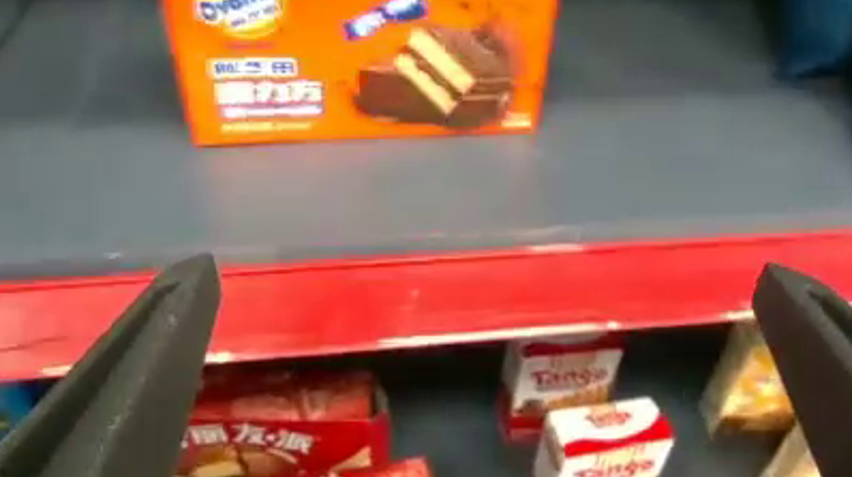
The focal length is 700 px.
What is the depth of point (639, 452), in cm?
58.6
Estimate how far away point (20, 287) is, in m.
0.281
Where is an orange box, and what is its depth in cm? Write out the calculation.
Pixel: (362, 26)
Edges: (170, 31), (551, 31)
Size in pixels = 551 - 170 = 381 px
Actual size ≈ 17.8 cm
Distance from the camera = focal length · actual size / size in pixels = 700 · 17.8 / 381 = 32.7 cm
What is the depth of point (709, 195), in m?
0.340
